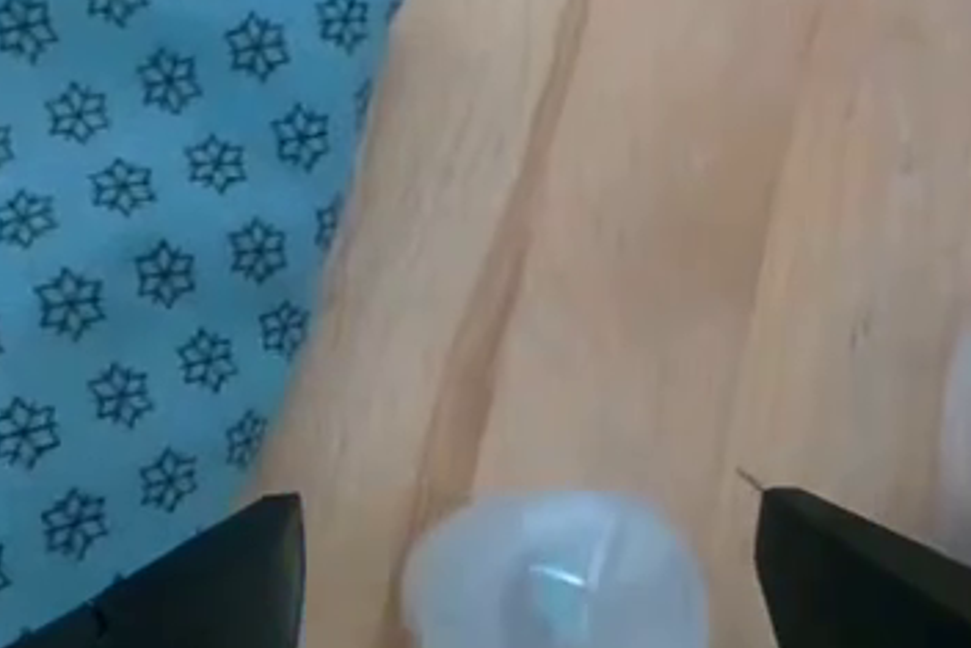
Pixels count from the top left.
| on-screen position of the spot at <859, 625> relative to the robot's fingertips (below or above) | below |
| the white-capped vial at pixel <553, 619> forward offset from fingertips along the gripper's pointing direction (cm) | 4.4 |
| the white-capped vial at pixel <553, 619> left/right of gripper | right |
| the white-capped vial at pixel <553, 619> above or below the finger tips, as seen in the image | below |
